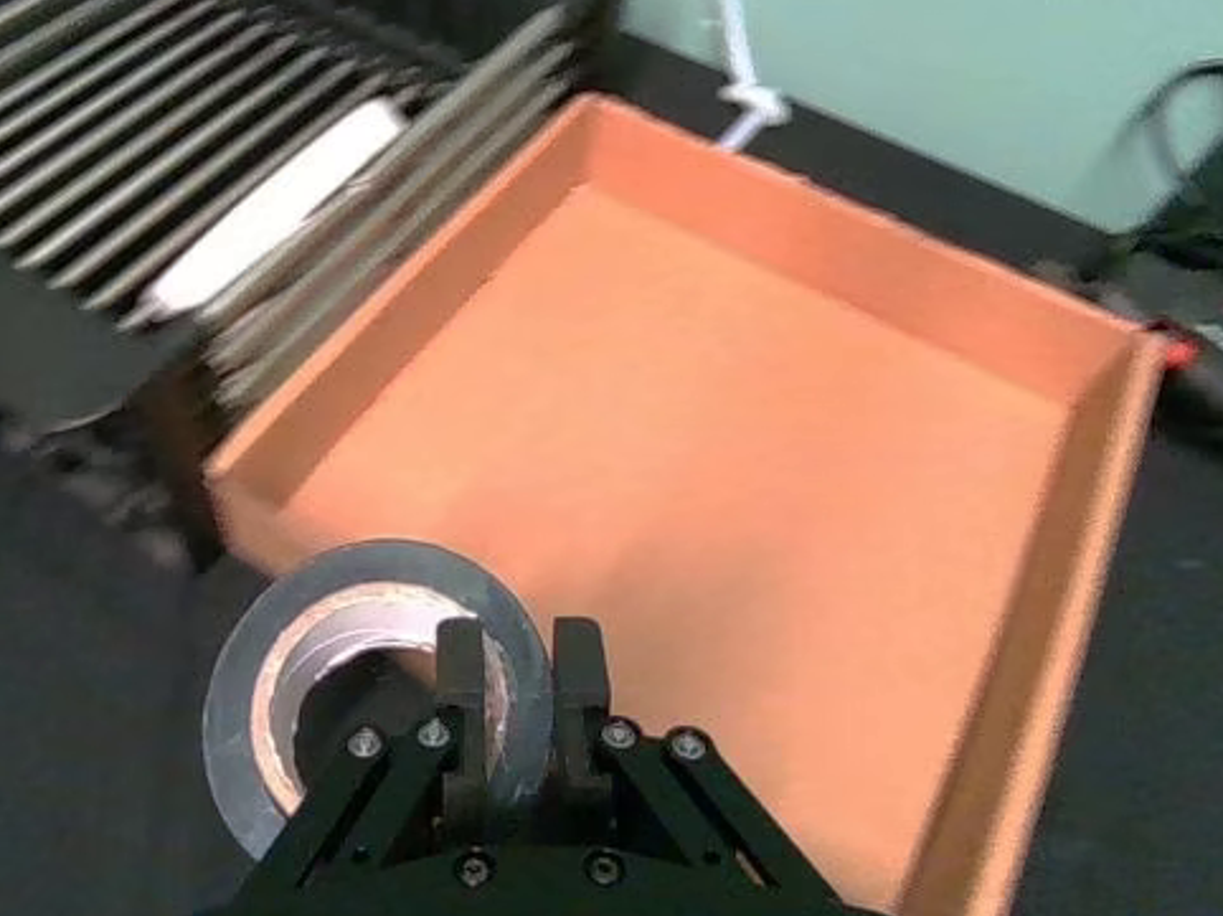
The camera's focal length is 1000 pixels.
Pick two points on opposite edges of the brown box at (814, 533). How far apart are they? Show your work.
True span ≈ 20.3 cm
Edges: (346, 322), (1081, 653)
Span in pixels = √((1081 - 346)² + (653 - 322)²) = 806 px
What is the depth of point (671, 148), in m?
0.356
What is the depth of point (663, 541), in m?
0.289
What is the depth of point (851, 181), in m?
0.399
